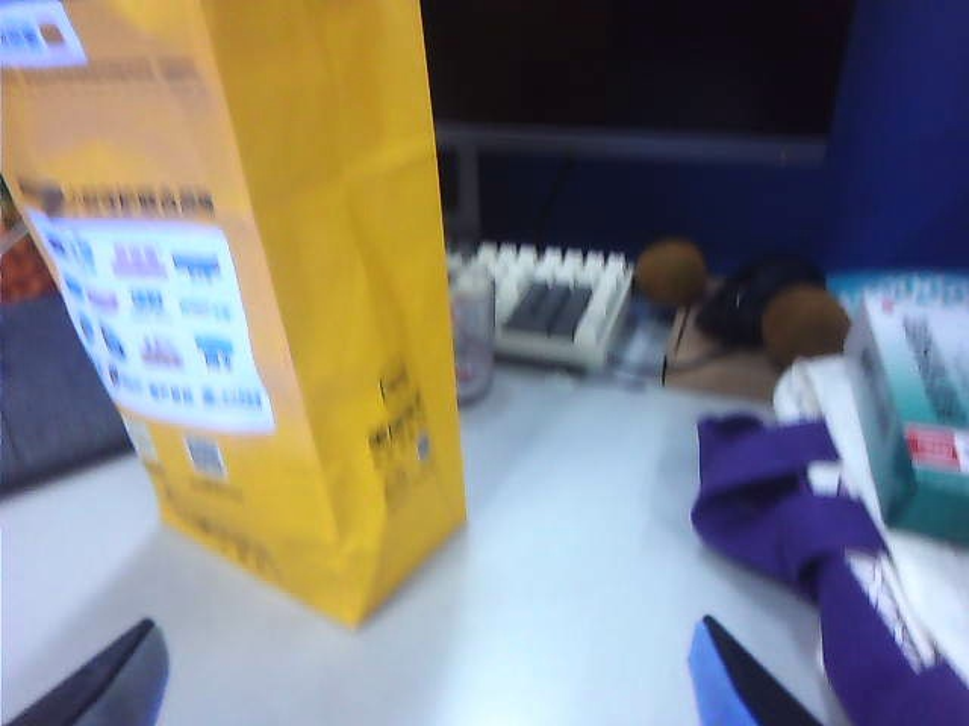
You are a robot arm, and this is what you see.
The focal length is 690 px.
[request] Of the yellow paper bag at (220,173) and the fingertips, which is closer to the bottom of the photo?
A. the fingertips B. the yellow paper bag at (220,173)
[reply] A. the fingertips
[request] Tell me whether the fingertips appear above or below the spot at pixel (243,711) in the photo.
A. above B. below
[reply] A. above
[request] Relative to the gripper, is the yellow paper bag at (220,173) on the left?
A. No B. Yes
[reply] B. Yes
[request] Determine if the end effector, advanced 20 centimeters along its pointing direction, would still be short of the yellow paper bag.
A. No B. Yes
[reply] A. No
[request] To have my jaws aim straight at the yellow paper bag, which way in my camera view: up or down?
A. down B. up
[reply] B. up
